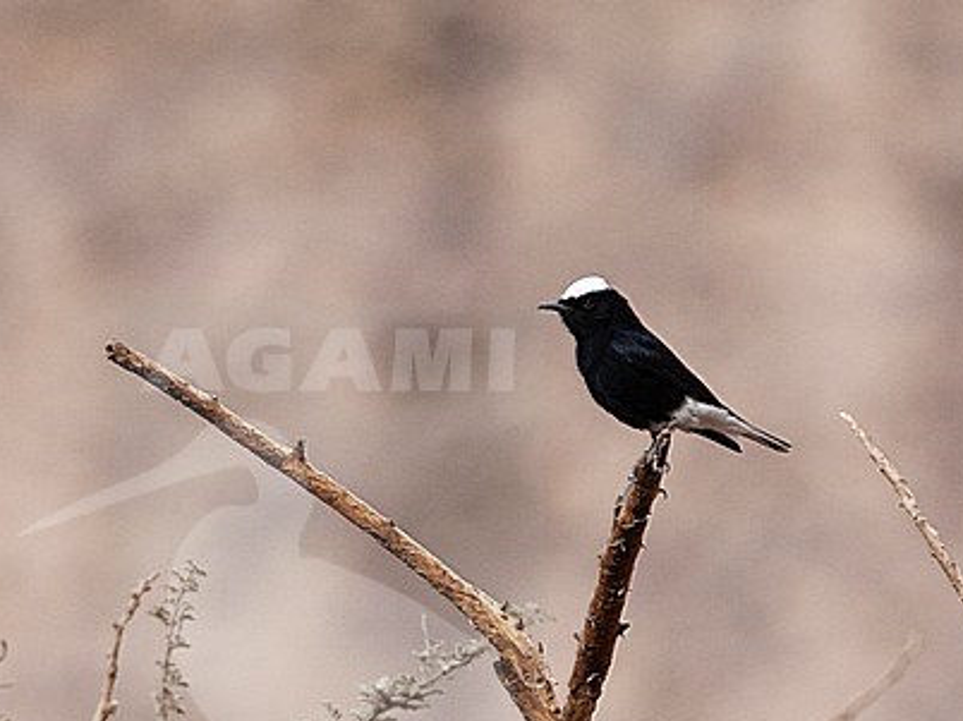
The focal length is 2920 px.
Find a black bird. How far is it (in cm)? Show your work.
Position in the image: (643, 370)
Edges: (556, 300), (786, 451)
Size in the image = sqrt((786 - 556)^2 + (451 - 300)^2) = 275 px
Real size ≈ 17.7 cm
Depth = focal length * real size / size in the image = 2920 * 17.7 / 275 = 187.9 cm
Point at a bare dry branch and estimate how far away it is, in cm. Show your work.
Position in the image: (382, 530)
Edges: (108, 343), (559, 712)
Size in the image = sqrt((559 - 108)^2 + (712 - 343)^2) = 583 px
Real size ≈ 35.1 cm
Depth = focal length * real size / size in the image = 2920 * 35.1 / 583 = 175.8 cm
